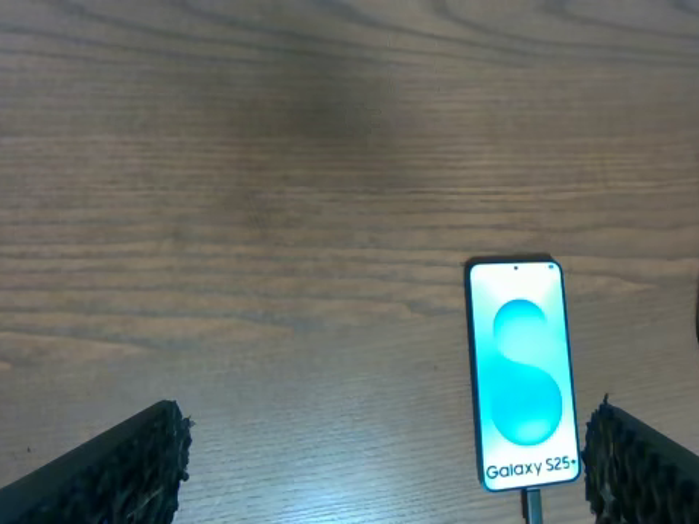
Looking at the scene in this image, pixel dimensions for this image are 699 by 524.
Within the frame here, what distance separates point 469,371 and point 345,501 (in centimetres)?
11.8

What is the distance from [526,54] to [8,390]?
0.425 metres

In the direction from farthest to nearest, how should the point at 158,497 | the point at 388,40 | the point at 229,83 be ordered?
the point at 388,40, the point at 229,83, the point at 158,497

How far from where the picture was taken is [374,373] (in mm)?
317

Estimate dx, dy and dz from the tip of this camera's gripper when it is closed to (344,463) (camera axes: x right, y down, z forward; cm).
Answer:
(-1.0, 9.6, 21.1)

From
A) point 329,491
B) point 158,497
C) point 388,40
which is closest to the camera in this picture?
point 158,497

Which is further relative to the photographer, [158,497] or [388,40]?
[388,40]

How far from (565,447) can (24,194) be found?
15.28 inches

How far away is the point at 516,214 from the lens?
350 millimetres

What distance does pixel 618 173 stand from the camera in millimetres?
369

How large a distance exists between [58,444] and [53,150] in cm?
17.7

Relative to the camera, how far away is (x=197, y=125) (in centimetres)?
32.5

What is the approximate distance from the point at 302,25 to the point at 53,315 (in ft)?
0.830

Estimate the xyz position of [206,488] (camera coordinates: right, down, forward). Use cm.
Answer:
(-8.6, 13.7, 29.2)

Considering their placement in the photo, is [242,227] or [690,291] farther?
[690,291]

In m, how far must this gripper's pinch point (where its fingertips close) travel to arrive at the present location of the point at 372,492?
0.240

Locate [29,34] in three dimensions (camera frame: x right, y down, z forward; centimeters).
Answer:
(-20.2, -14.5, 31.8)

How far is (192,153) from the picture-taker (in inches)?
12.66

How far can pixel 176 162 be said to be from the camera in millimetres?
319

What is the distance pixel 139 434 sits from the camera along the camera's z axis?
8.1 centimetres

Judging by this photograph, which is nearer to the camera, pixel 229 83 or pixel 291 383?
pixel 291 383

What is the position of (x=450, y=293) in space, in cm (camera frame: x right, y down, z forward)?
(7.3, 2.2, 33.3)

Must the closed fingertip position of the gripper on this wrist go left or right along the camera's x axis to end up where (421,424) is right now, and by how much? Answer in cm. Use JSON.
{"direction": "right", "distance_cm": 4.2}

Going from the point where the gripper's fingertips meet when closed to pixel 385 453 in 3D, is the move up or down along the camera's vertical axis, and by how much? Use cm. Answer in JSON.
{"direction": "down", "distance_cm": 9.2}

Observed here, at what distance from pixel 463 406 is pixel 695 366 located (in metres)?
0.201

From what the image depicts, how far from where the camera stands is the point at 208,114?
327 mm

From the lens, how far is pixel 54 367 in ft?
0.955
